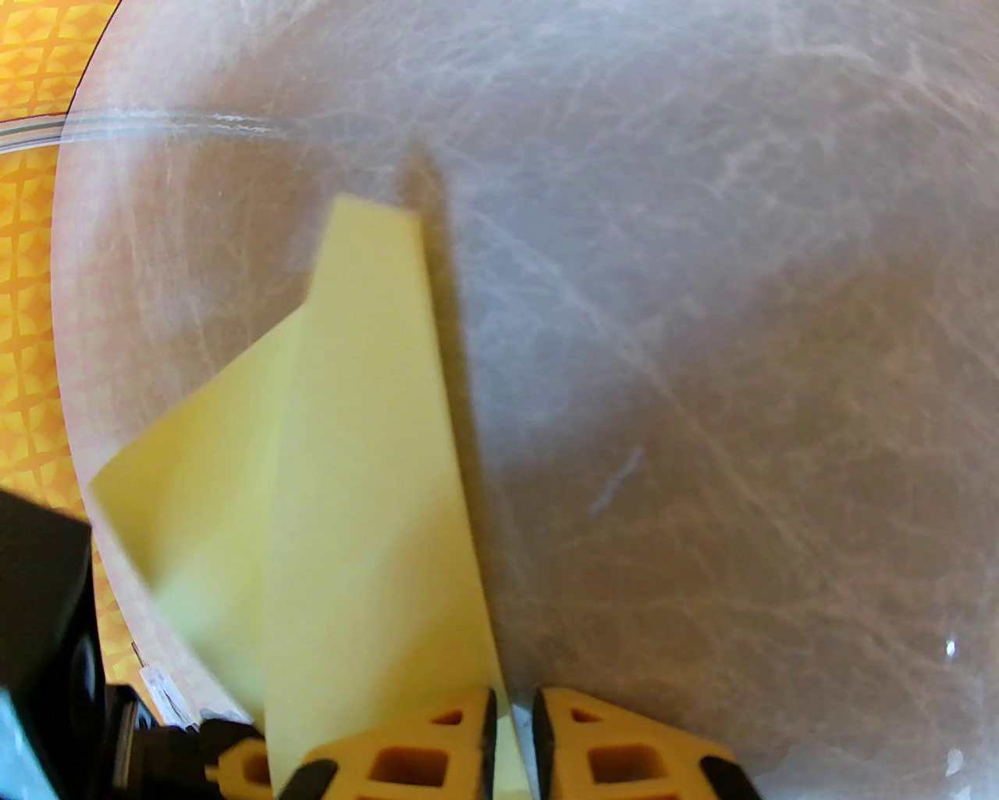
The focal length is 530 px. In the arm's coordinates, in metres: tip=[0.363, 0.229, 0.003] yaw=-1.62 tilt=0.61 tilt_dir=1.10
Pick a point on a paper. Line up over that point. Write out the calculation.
Paper: at (359, 469)
Going straight down, the gripper lands at: (516, 688)
Offset right in the picture: about -0.027 m
Offset up in the picture: about 0.042 m
Picture right, in the arm's axes = (cos(yaw), sin(yaw)) = (cos(-1.62), sin(-1.62)) = (-0.049, -0.999)
Picture up, in the arm's axes = (-sin(yaw), cos(yaw)) = (0.999, -0.049)
Move = offset right * picture right + offset up * picture up = -0.027 * (-0.049, -0.999) + 0.042 * (0.999, -0.049) = (0.043, 0.025) m
Goal = tip + move = (0.363, 0.229) + (0.043, 0.025) = (0.406, 0.254) m
Distance to move = sqrt(0.043^2 + 0.025^2) = 0.050 m
Lined up before moving (within 0.02 m)? 0.050 >= 0.02, so no
